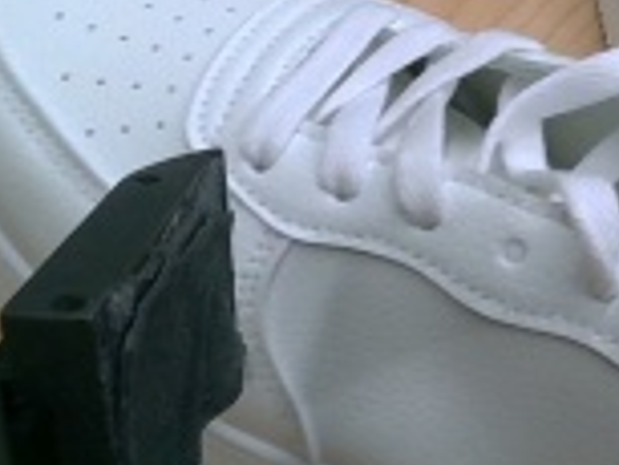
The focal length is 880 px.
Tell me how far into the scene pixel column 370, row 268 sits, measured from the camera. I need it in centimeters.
15.4 cm
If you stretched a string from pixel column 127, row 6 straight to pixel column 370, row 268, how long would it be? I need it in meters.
0.077 m
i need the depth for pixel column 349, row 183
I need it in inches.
6.1 in
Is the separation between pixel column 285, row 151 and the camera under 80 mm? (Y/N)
N
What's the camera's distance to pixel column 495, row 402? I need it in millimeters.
150 mm
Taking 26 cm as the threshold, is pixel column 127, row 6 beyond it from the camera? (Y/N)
N
